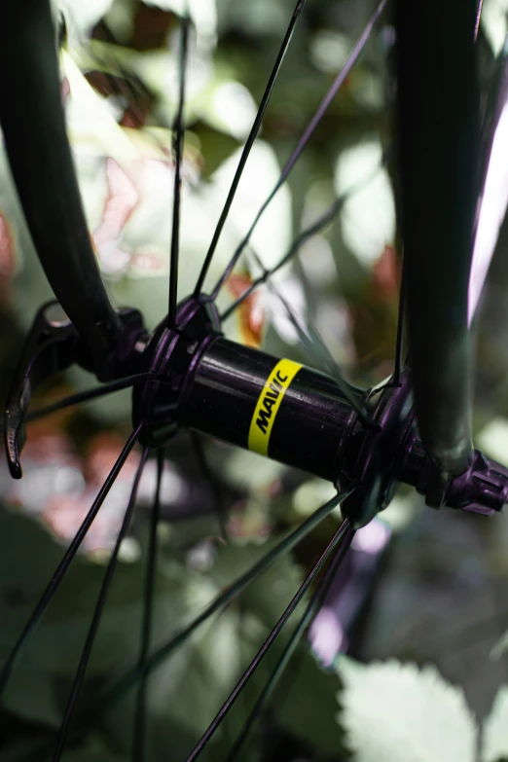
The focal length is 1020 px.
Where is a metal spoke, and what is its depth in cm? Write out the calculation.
Location: (176, 173)
Edges: (170, 325), (185, 16)
Size in pixels = √((185 - 170)² + (325 - 16)²) = 309 px
True size ≈ 9.2 cm
Depth = focal length × true size / size in pixels = 1020 × 9.2 / 309 = 30.4 cm
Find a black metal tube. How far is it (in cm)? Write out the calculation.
Location: (294, 418)
Edges: (193, 374), (344, 440)
Size in pixels = √((344 - 193)² + (440 - 374)²) = 165 px
True size ≈ 5.2 cm
Depth = focal length × true size / size in pixels = 1020 × 5.2 / 165 = 32.1 cm
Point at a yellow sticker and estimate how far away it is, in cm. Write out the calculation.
Location: (271, 404)
Edges: (253, 450), (287, 360)
Size in pixels = √((287 - 253)² + (450 - 360)²) = 96 px
True size ≈ 3.0 cm
Depth = focal length × true size / size in pixels = 1020 × 3.0 / 96 = 31.9 cm
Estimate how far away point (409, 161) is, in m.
0.218
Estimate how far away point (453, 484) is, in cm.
30.0
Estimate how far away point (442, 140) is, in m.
0.215
